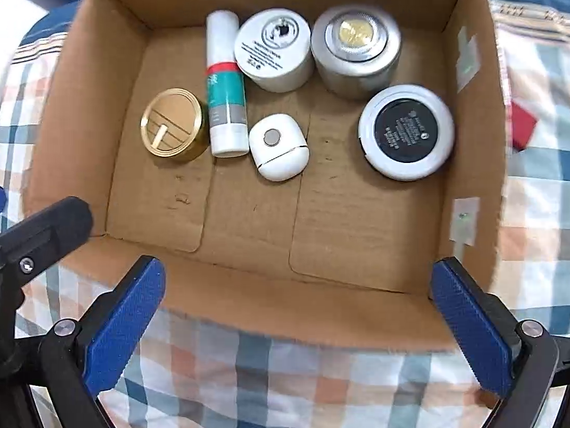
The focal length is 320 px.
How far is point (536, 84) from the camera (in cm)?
23.5
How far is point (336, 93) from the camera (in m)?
0.259
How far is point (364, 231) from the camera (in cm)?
24.9
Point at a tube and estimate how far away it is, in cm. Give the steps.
Position in the image: (223, 84)
Edges: (206, 85), (244, 82)
Size in pixels = sqrt((244 - 206)^2 + (85 - 82)^2) = 38 px
True size: about 3.3 cm
Depth = focal length * true size / size in pixels = 320 * 3.3 / 38 = 27.8 cm
